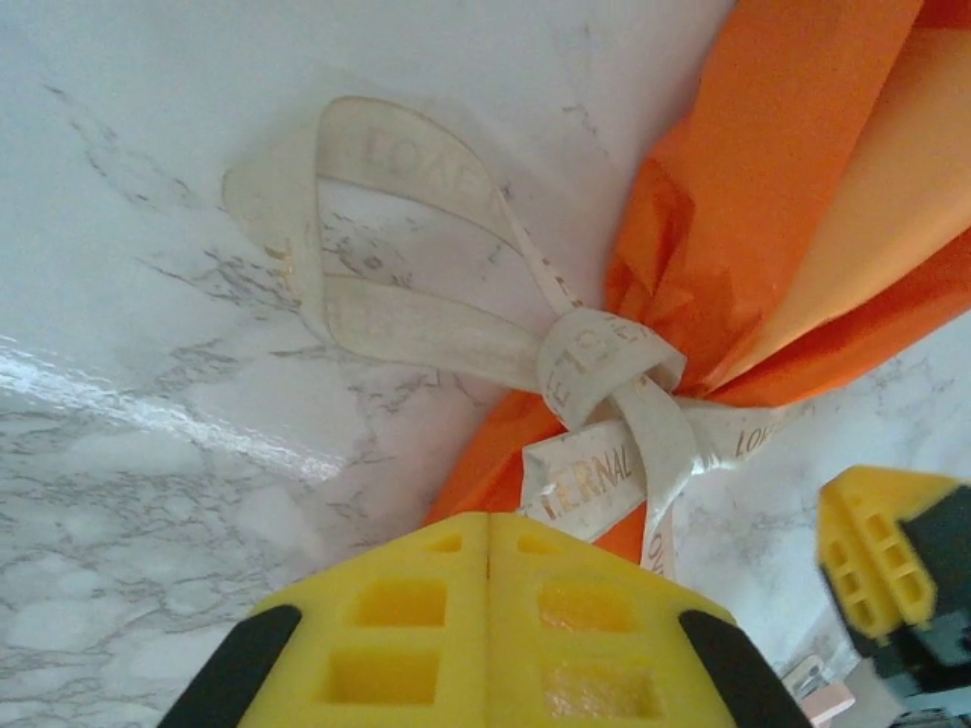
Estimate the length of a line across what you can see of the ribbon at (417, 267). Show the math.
True size: about 15.0 cm
Edge pixels: (270, 147), (683, 483)
Size in pixels = sqrt((683 - 270)^2 + (483 - 147)^2) = 532 px
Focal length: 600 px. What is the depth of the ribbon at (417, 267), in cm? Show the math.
Depth = focal length * true size / size in pixels = 600 * 15.0 / 532 = 16.9 cm
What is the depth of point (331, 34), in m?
0.150
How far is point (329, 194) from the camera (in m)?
0.168
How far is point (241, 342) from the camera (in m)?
0.176
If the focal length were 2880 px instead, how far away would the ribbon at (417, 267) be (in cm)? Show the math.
Depth = focal length * true size / size in pixels = 2880 * 15.0 / 532 = 81.2 cm
